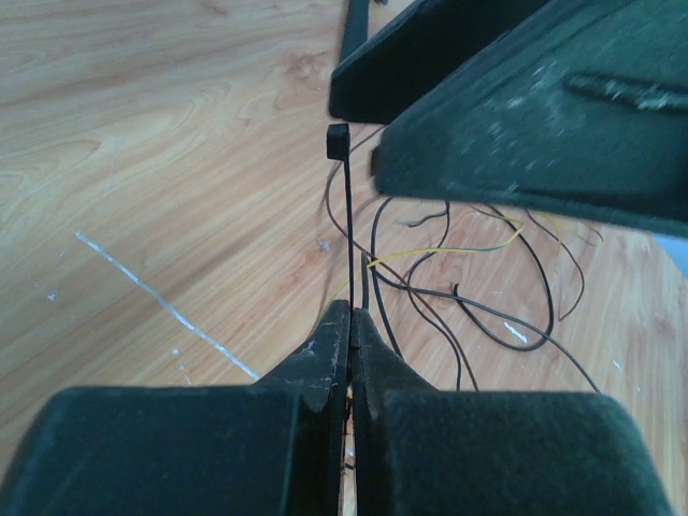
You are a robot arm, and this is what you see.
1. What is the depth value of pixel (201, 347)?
It's 19.3 centimetres away.
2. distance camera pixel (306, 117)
29.4 centimetres, roughly.
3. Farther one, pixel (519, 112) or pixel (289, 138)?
Pixel (289, 138) is farther.
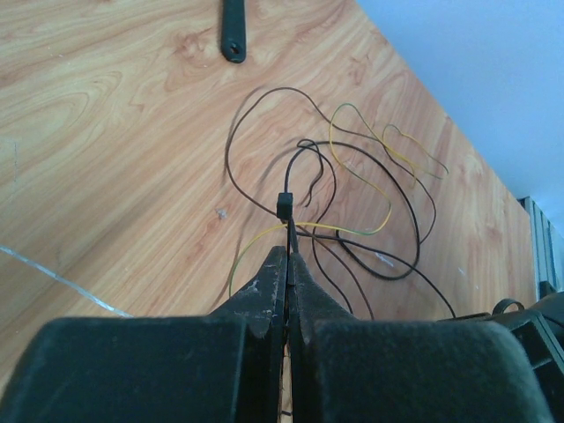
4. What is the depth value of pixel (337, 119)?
It's 37.6 centimetres away.
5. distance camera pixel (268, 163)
28.9 centimetres, roughly.
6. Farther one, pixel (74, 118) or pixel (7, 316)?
Pixel (74, 118) is farther.
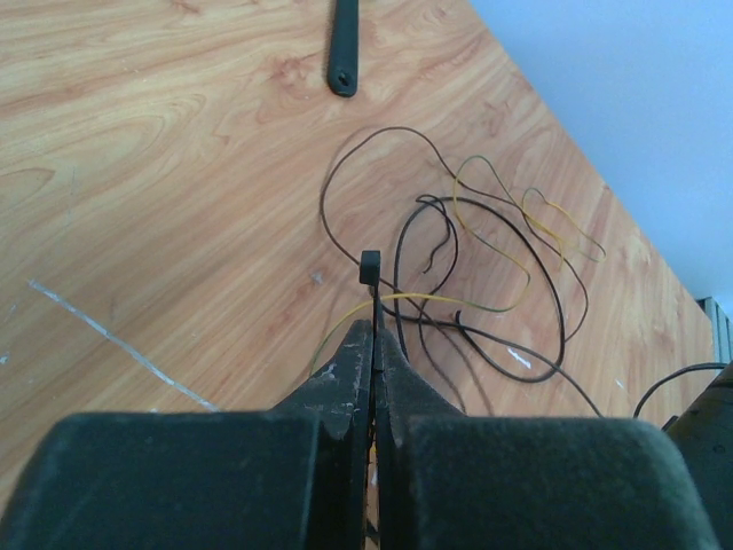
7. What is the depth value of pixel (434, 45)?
It's 44.7 centimetres away.
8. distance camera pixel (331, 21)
35.4 centimetres, roughly.
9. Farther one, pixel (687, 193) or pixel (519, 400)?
Pixel (687, 193) is farther.
